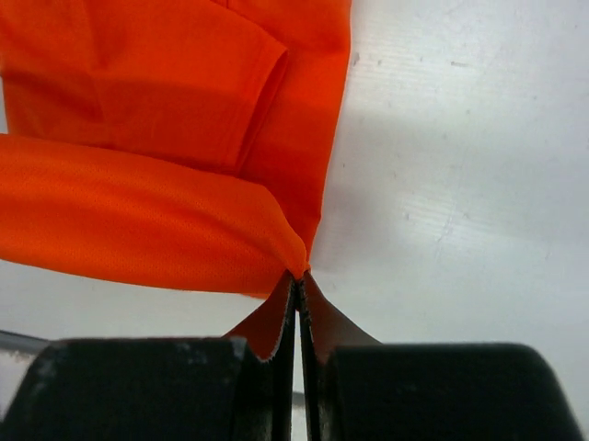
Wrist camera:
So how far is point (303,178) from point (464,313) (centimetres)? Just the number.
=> 15.8
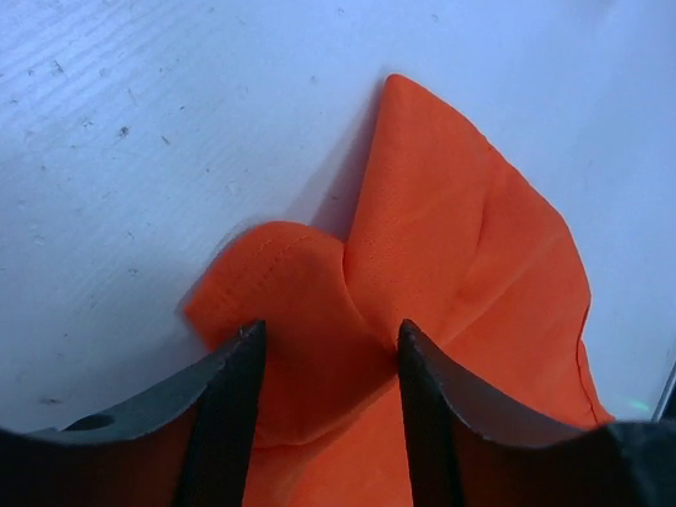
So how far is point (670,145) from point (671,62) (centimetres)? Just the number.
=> 6.6
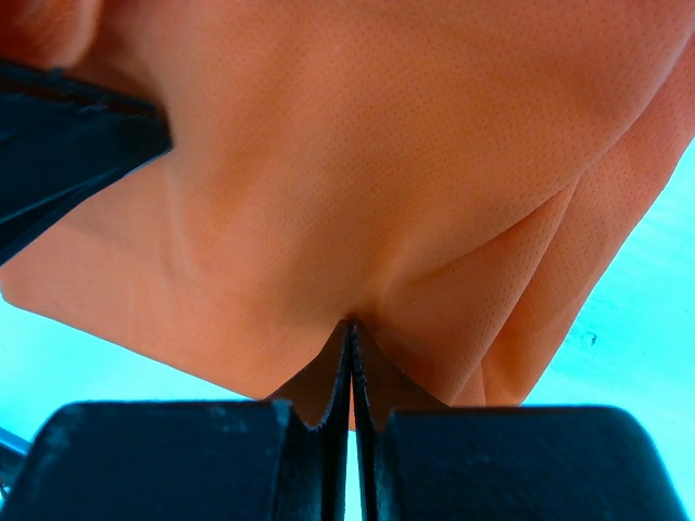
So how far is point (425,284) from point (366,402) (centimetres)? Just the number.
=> 4.9
